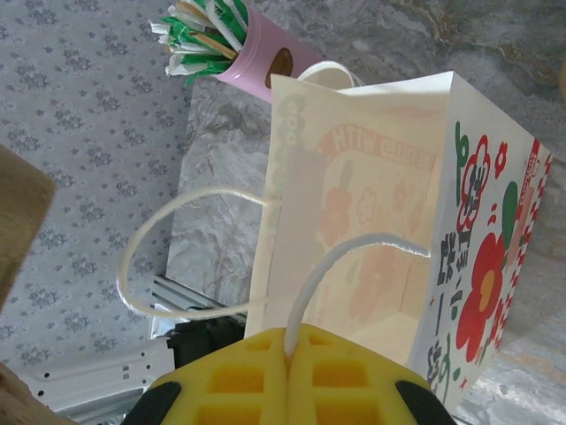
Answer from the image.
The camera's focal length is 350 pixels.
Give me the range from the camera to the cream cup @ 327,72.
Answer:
Close to 35.0 centimetres.
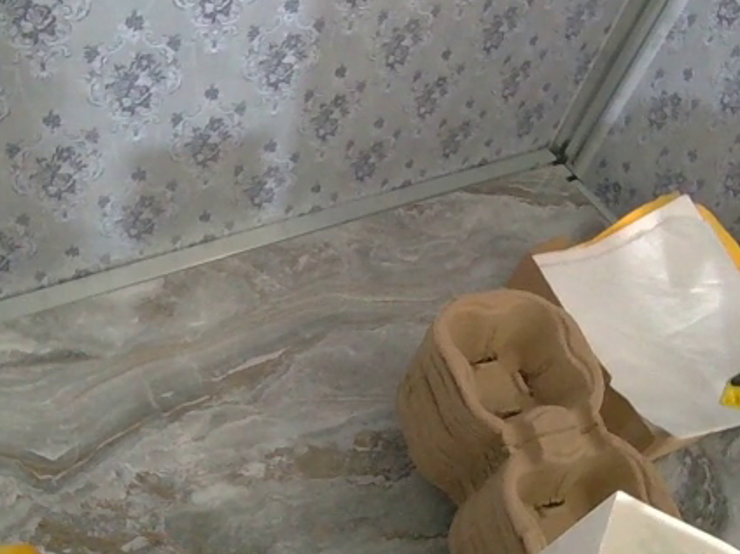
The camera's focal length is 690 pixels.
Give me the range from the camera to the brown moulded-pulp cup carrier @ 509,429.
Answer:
Close to 41.2 centimetres.
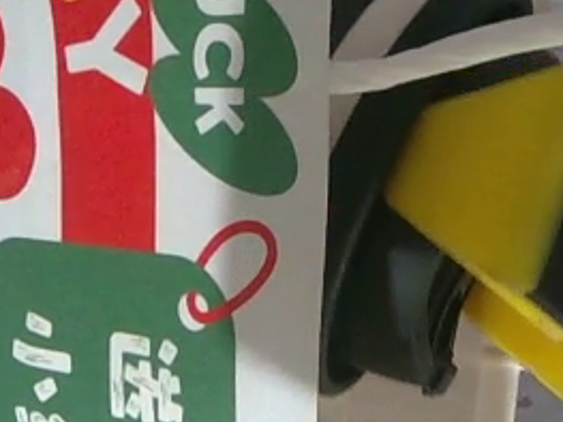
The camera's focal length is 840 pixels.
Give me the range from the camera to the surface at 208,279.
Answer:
Close to 13.0 centimetres.
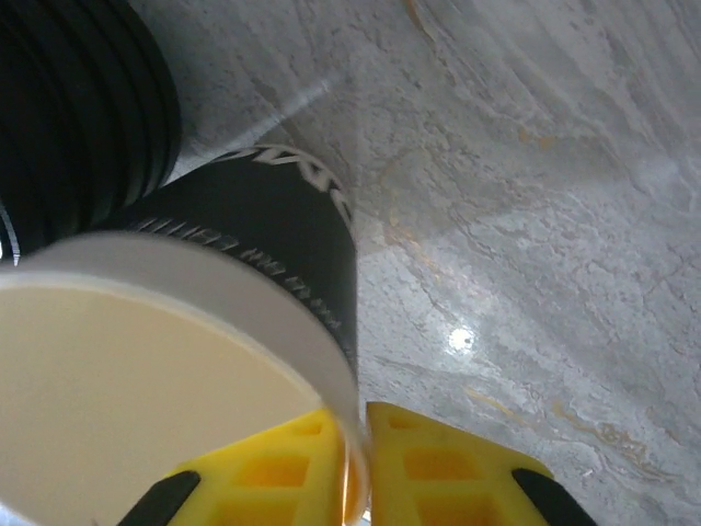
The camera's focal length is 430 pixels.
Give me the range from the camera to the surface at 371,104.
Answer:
Close to 15.0 centimetres.
